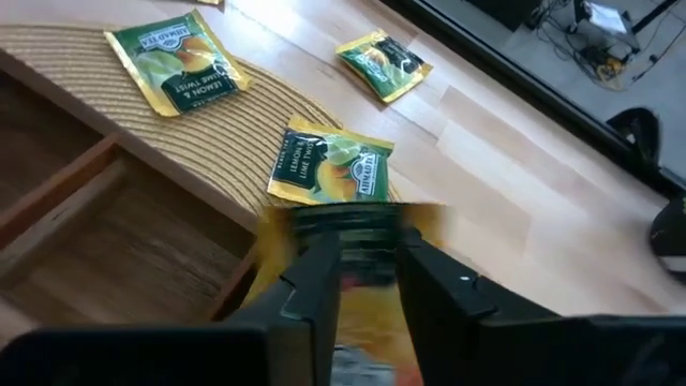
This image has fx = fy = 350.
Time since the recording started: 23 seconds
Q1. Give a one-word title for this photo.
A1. Sachets

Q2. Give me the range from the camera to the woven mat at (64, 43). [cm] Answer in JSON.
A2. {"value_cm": 21.4}

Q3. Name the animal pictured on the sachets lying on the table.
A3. No animal; they show citrus fruit.

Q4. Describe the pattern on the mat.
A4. The mat has curved, concentric woven ridges in a straw colour.

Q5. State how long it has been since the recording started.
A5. It has been 23 seconds since the recording started.

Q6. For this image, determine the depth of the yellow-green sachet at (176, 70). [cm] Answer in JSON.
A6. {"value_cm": 22.7}

